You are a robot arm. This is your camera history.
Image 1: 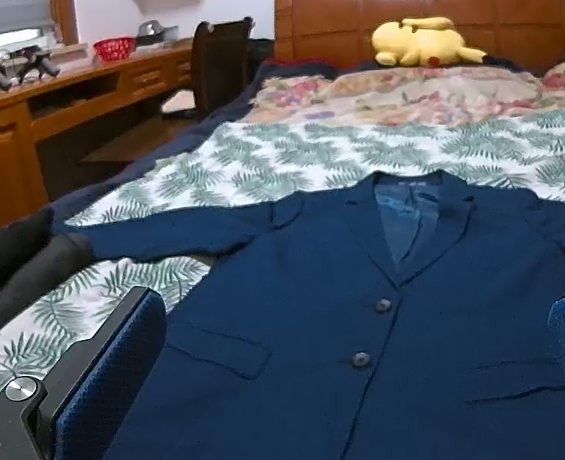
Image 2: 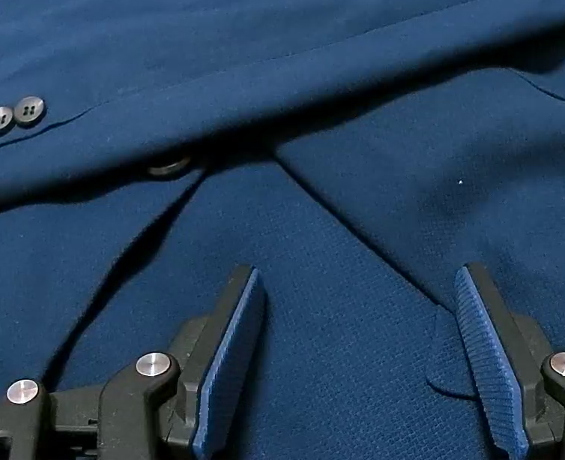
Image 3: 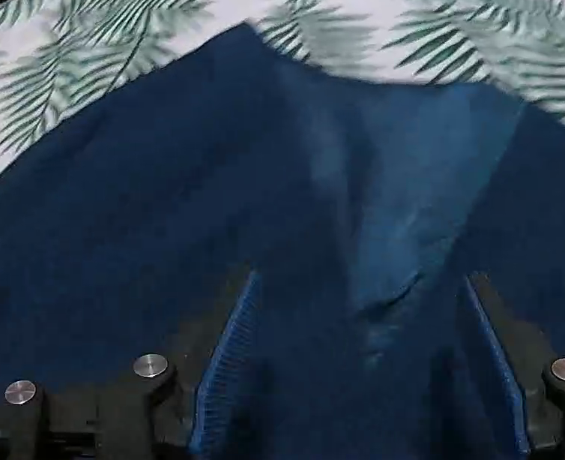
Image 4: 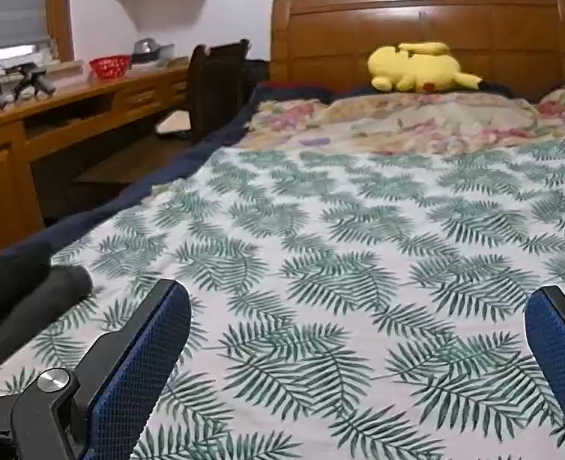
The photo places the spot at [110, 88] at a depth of 1.711m.
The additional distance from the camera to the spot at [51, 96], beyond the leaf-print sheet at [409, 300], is 0.929m.
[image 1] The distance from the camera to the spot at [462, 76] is 1.524m.
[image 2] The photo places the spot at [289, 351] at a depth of 0.110m.
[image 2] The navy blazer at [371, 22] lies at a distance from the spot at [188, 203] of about 0.098m.
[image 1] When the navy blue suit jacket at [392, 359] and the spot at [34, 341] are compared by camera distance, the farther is the spot at [34, 341].
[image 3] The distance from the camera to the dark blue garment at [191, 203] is 0.202m.
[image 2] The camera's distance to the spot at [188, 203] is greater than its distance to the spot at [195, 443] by 0.069m.
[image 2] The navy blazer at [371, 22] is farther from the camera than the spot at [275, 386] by 0.058m.
